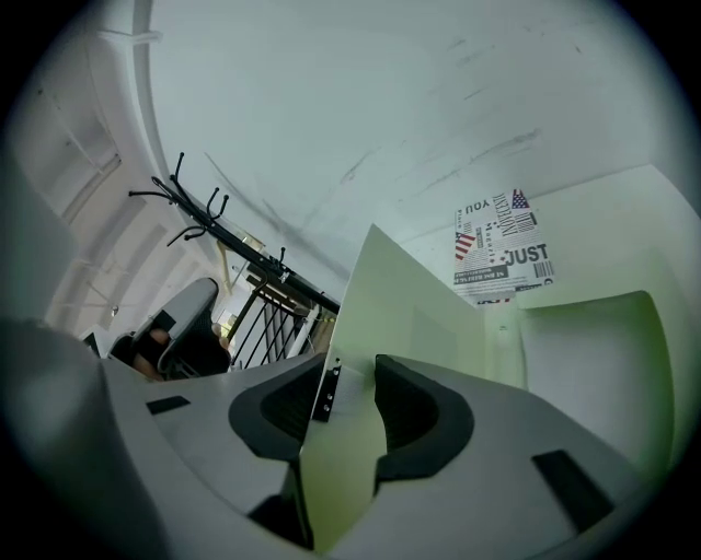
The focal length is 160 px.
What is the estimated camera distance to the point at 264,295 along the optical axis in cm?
219.4

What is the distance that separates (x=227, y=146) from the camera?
439 millimetres

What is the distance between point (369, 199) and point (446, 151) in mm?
243

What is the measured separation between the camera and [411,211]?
438mm

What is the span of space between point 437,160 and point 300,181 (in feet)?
1.355

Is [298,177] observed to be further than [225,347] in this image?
Yes

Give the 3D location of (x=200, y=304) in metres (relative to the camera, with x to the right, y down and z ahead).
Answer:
(-0.144, 0.027, 0.127)

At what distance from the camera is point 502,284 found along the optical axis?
0.208 meters

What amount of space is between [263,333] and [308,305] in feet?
2.647

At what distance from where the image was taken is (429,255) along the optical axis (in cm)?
42.2

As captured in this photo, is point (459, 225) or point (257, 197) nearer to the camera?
point (459, 225)

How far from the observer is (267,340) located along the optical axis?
7.722ft

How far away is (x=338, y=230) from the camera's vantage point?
0.640 m

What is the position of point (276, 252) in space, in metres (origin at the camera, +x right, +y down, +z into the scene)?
(-0.516, -0.167, 1.093)

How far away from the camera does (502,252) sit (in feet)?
0.754

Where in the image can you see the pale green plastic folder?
(592,368)

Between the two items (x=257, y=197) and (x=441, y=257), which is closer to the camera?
(x=441, y=257)

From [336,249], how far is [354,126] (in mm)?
520
